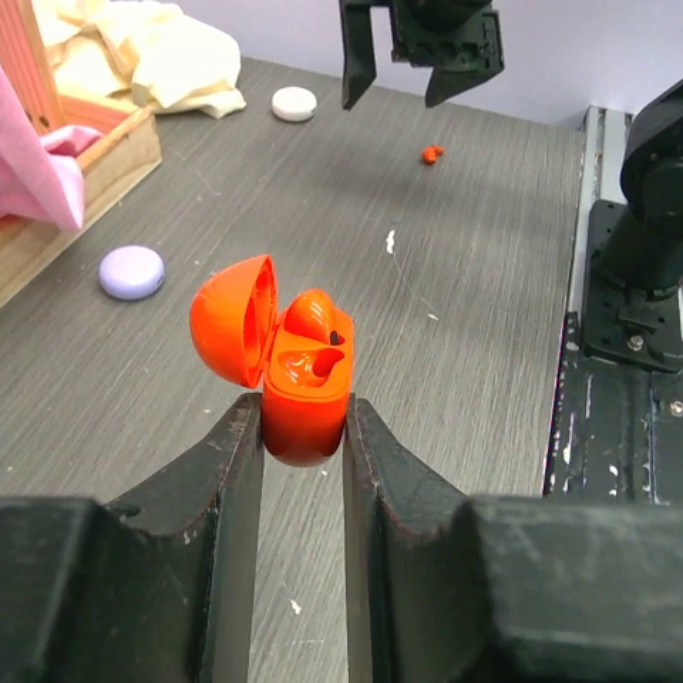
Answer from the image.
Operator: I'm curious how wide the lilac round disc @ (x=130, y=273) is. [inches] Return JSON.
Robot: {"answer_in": 1.8}
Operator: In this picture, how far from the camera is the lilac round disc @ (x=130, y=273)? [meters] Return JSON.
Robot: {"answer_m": 0.416}
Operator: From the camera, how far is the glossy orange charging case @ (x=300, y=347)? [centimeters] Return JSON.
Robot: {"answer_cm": 13.8}
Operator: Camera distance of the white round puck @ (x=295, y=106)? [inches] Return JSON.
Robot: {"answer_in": 23.7}
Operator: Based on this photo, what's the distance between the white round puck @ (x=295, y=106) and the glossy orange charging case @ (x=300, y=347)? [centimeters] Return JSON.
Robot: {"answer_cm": 53.1}
